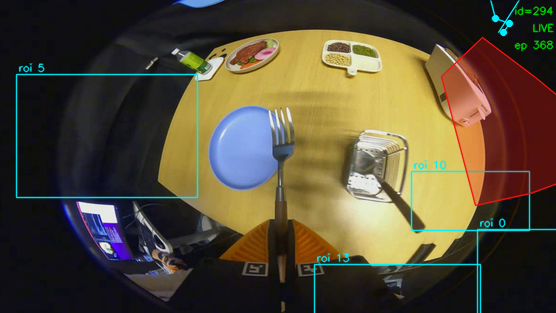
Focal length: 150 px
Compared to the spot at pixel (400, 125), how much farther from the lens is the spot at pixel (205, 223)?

88.2 centimetres.

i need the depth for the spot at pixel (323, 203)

26.2 centimetres.

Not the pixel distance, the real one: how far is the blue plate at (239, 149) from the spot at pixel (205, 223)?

115.6 centimetres.

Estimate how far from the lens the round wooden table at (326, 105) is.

29.5 centimetres.

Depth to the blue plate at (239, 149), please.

34.6 centimetres.

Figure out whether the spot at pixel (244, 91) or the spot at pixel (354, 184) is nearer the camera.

The spot at pixel (354, 184).

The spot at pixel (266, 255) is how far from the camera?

7.6 centimetres.

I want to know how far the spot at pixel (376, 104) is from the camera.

25.3 centimetres.

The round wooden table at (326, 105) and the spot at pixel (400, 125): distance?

16.4 centimetres.

